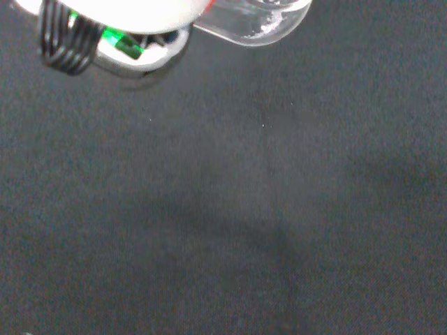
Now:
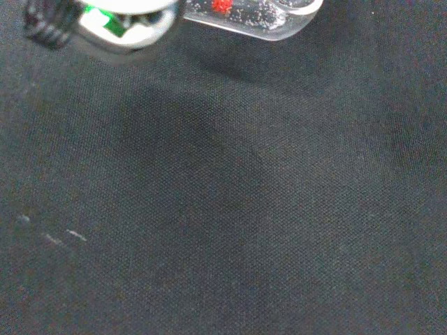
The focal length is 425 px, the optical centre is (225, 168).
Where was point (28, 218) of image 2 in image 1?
out of view
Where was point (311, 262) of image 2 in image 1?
out of view
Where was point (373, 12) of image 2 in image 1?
[264, 124]
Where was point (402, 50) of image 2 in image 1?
[288, 152]
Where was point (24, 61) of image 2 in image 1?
out of view
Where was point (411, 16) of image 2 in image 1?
[294, 123]
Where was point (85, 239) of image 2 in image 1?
out of view
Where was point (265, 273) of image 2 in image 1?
out of view
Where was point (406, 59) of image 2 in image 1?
[291, 160]
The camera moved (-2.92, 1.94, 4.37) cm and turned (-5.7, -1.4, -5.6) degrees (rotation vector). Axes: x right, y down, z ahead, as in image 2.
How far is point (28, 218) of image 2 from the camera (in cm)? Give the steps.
Same point in image 1: out of view, so can't triangulate
Estimated depth ≈ 12.1 cm
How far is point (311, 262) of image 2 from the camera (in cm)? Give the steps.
Same point in image 1: out of view, so can't triangulate
Estimated depth ≈ 12.6 cm
